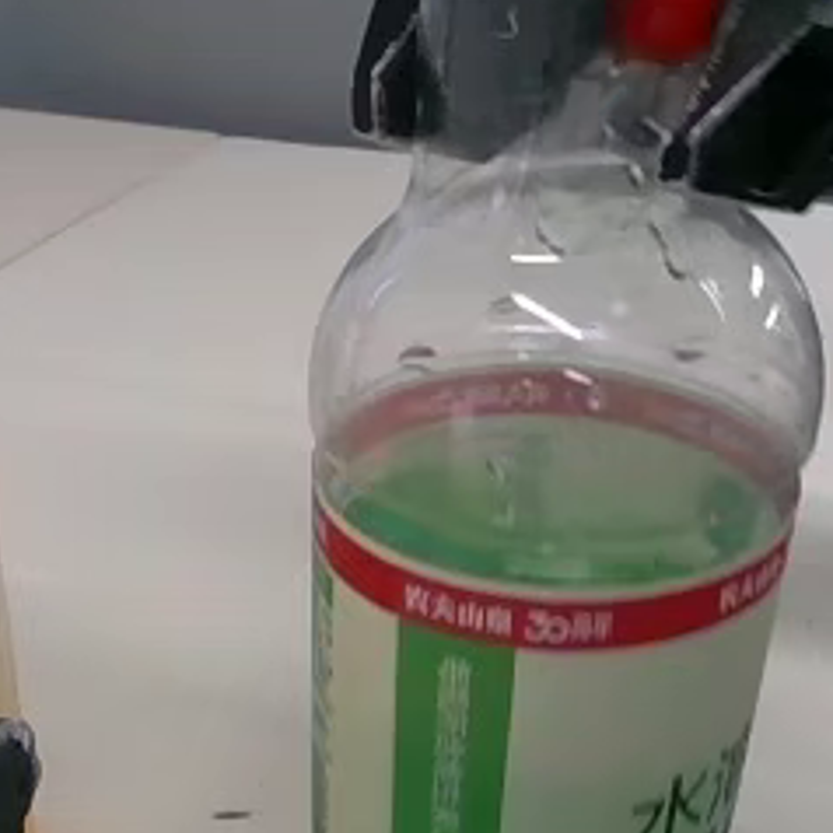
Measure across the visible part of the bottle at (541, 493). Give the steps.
True size ≈ 6.1 cm
Opposite edges: (316, 493), (796, 493)
Size in the image = 796 - 316 = 480 px
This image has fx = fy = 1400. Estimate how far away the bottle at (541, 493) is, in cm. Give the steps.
Depth = focal length × true size / size in the image = 1400 × 6.1 / 480 = 17.8 cm
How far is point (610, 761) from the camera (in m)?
0.180
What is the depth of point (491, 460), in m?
0.167
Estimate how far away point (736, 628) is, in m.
0.179
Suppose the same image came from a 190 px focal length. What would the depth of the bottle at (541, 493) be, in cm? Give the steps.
Depth = focal length × true size / size in the image = 190 × 6.1 / 480 = 2.4 cm
